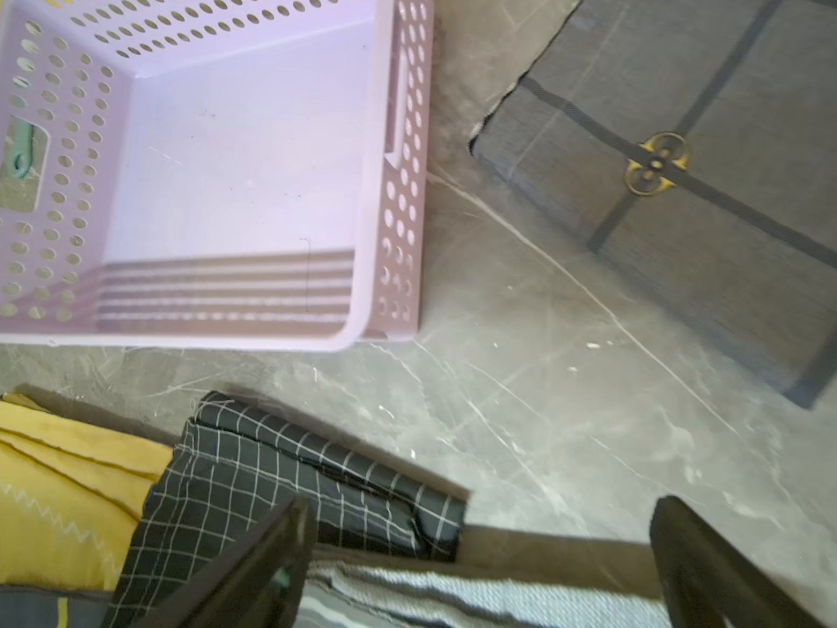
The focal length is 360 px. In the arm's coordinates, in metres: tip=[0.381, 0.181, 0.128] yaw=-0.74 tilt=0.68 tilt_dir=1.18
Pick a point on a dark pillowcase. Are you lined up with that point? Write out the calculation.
Dark pillowcase: at (730, 179)
Going straight down, the gripper lands at: (528, 437)
Gap right in the image ≈ 0.115 m
Gap up in the image ≈ 0.135 m
Image right, in the arm's axes = (cos(yaw), sin(yaw)) = (cos(-0.74), sin(-0.74)) = (0.738, -0.674)
Image up, in the arm's axes = (-sin(yaw), cos(yaw)) = (0.674, 0.738)
Move = gap right × image right + gap up × image up = 0.115 × (0.738, -0.674) + 0.135 × (0.674, 0.738) = (0.176, 0.022) m
Target = tip + move = (0.381, 0.181) + (0.176, 0.022) = (0.557, 0.203) m
Length of the move = √(0.176² + 0.022²) = 0.177 m
Lined up (within 0.02 m)? 0.177 ≥ 0.02, so no
